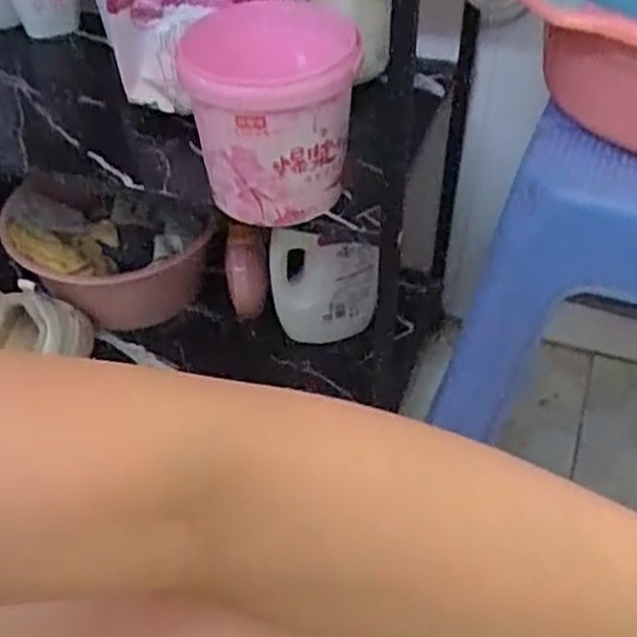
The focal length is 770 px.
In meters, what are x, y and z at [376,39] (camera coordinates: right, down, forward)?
(0.053, -0.260, 0.736)

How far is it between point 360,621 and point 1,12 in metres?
0.893

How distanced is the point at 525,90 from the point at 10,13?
58.7 centimetres

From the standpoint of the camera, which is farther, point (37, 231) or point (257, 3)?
point (37, 231)

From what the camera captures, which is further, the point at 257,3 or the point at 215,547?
the point at 257,3

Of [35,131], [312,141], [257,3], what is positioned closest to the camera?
[312,141]

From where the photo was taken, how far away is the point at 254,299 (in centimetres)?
94.4

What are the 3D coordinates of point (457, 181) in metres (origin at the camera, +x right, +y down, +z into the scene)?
(0.163, -0.160, 0.918)

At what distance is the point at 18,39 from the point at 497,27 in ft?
1.705

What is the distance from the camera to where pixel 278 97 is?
0.543 meters

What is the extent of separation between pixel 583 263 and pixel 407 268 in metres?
0.486

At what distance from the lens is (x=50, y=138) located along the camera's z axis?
73.5cm

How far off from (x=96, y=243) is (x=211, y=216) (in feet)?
0.605

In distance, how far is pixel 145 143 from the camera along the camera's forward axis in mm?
803

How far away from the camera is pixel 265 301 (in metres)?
0.943

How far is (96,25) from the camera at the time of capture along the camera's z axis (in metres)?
0.846

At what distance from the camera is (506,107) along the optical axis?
2.736 feet

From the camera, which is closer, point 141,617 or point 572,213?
point 141,617

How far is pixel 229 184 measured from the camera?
0.616 m

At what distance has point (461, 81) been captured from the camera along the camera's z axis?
0.840 metres

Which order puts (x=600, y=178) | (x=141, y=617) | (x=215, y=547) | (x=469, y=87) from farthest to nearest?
(x=469, y=87), (x=600, y=178), (x=141, y=617), (x=215, y=547)

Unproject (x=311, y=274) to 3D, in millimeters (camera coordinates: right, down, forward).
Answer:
(-8, -50, 875)

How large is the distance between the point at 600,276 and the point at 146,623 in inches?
14.80
